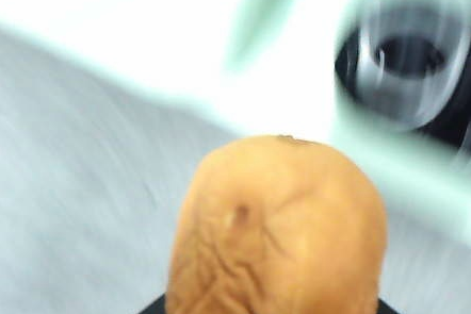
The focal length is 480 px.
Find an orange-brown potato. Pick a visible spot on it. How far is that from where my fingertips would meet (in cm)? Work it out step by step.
Where the fingertips would meet: pixel (266, 303), depth ≈ 12.3 cm
Orange-brown potato: pixel (280, 237), depth ≈ 9.2 cm
Ahead = object depth - fingertip depth = 9.2 - 12.3 = -3.1 cm
Right of the fingertips ≈ 0.3 cm
Down from the fingertips ≈ -2.0 cm
Distance = √(ahead² + right² + down²) = √((-3.1)² + 0.3² + (-2.0)²) = 3.7 cm
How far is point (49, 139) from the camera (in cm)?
28.1
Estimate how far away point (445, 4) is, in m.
0.171
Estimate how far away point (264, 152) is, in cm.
10.0
